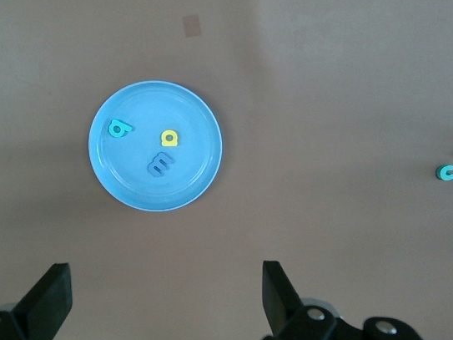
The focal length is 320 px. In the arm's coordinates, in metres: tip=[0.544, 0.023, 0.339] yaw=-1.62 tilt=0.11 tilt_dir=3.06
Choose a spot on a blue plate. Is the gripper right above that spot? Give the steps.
Blue plate: at (186, 159)
Going straight down, the gripper lands at: (182, 143)
Error right in the image: about 0.005 m
Error up in the image: about -0.025 m
Image right, in the arm's axes = (cos(yaw), sin(yaw)) = (cos(-1.62), sin(-1.62)) = (-0.049, -0.999)
Image up, in the arm's axes = (-sin(yaw), cos(yaw)) = (0.999, -0.049)
Move = error right * image right + error up * image up = 0.005 * (-0.049, -0.999) + (-0.025) * (0.999, -0.049) = (-0.025, -0.004) m
Goal = tip + move = (0.544, 0.023) + (-0.025, -0.004) = (0.519, 0.019) m
Length of the move = sqrt((-0.025)^2 + (-0.004)^2) = 0.025 m
Lined up (within 0.02 m)? 0.025 >= 0.02, so no
